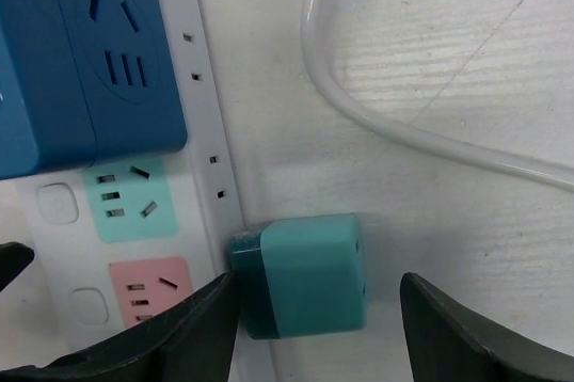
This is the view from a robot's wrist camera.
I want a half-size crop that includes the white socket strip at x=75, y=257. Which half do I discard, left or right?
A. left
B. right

B. right

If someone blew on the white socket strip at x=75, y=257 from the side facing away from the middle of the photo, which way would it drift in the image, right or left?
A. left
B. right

B. right

